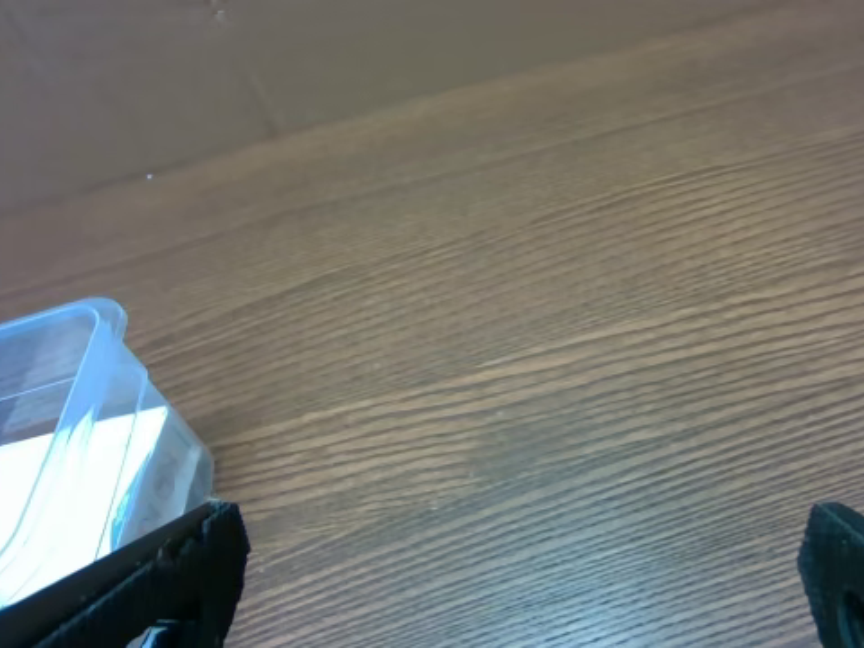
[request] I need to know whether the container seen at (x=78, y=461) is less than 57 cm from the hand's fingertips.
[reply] yes
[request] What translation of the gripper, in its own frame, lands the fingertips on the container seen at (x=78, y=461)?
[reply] left: 18.6 cm; down: 8.4 cm; forward: 12.5 cm
